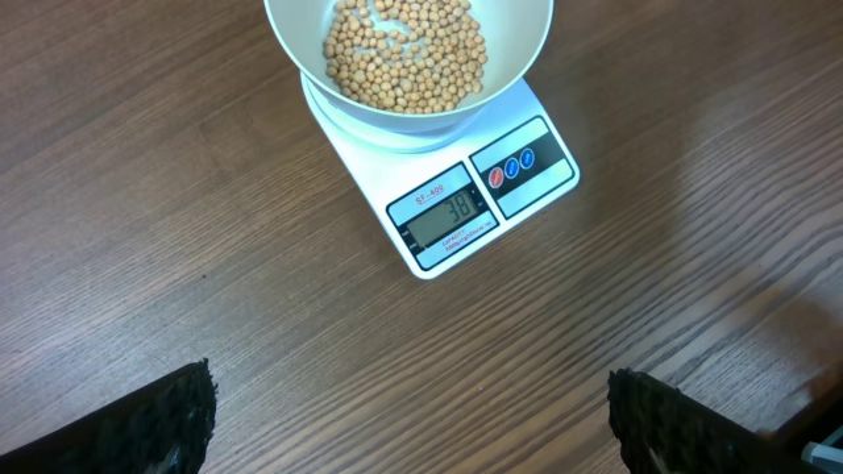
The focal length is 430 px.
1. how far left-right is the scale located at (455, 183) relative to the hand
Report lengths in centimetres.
2.4 right
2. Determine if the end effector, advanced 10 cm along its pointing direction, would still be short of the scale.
yes
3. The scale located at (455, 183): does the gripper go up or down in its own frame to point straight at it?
down
